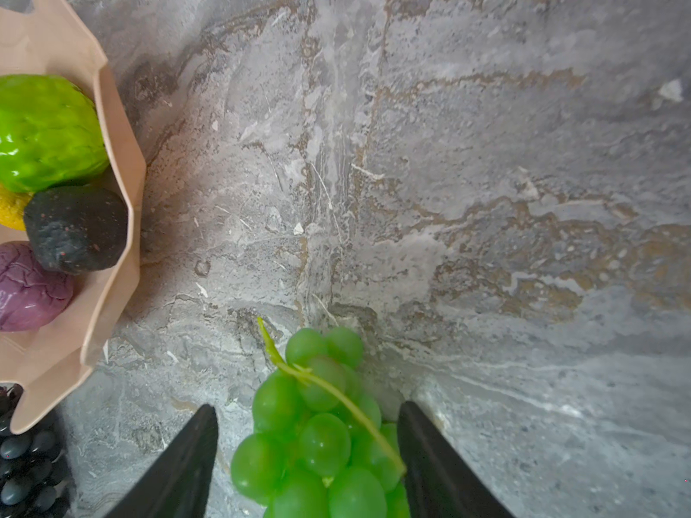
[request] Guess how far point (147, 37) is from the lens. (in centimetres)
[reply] 18.8 centimetres or so.
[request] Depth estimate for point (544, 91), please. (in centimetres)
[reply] 11.9 centimetres, roughly.
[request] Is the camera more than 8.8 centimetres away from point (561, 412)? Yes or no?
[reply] Yes
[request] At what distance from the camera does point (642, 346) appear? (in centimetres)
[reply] That's 11.4 centimetres.
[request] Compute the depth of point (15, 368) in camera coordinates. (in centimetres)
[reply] About 17.8 centimetres.
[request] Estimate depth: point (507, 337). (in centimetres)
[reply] It's about 12.6 centimetres away.
